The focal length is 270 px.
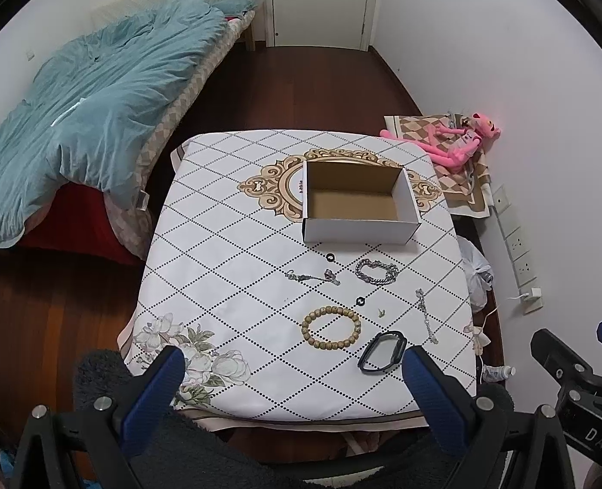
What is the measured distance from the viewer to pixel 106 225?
0.54 metres

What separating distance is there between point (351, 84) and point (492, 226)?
1336mm

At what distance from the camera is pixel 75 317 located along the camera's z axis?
0.76 m

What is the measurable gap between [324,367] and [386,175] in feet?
1.12

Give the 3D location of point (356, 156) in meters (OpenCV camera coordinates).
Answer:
(0.119, -0.192, 0.543)

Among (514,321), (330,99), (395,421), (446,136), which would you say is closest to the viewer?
(395,421)

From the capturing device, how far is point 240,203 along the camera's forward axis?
47.2cm

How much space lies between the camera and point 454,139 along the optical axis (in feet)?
2.92

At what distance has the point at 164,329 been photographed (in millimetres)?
354

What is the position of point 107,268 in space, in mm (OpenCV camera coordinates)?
(-800, 78, 876)

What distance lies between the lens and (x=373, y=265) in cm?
41.5

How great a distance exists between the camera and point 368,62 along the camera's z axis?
6.001 feet

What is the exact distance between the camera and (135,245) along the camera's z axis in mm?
587

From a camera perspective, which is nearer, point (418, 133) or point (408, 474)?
point (408, 474)

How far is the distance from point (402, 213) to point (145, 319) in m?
0.47

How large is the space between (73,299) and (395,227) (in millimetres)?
1217

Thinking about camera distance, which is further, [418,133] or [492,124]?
[418,133]

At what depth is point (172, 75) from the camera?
2.002 feet

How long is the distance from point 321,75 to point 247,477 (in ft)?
6.76

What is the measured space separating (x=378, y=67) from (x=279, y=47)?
2.990 feet

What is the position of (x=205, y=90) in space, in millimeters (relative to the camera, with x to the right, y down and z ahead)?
(-634, -1073, 1502)

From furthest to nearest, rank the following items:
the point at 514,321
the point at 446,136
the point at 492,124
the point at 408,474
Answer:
1. the point at 446,136
2. the point at 492,124
3. the point at 514,321
4. the point at 408,474

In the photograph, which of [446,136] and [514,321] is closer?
[514,321]
